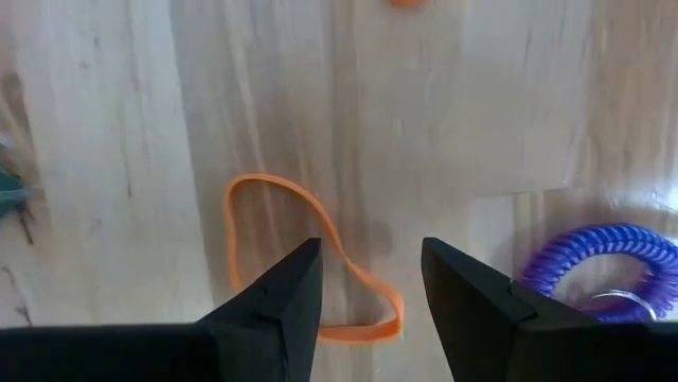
Query: What lateral offset separates the purple coil from the gripper's fingertips in metres?
Result: right by 0.090m
